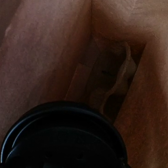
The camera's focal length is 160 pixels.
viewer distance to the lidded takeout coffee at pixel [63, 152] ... 8 centimeters
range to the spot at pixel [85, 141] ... 8 centimeters
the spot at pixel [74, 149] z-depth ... 8 centimeters
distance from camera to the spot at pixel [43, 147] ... 8 centimeters
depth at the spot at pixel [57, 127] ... 8 centimeters
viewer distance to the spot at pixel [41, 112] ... 9 centimeters
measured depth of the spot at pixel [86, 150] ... 8 centimeters
